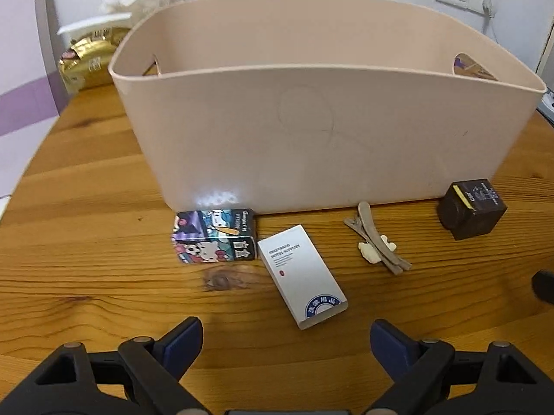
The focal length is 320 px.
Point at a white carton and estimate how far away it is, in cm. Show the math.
Position in the image: (309, 290)
Opposite edges: (278, 288), (324, 263)
Apparent size = √((324 − 278)² + (288 − 263)²) = 52 px
True size ≈ 3.1 cm
Distance = focal length × true size ÷ apparent size = 320 × 3.1 ÷ 52 = 19.1 cm
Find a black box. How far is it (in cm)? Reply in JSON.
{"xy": [471, 208], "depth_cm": 19.8}
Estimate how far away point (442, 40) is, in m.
0.263
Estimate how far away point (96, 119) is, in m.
0.312
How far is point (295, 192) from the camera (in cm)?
19.9
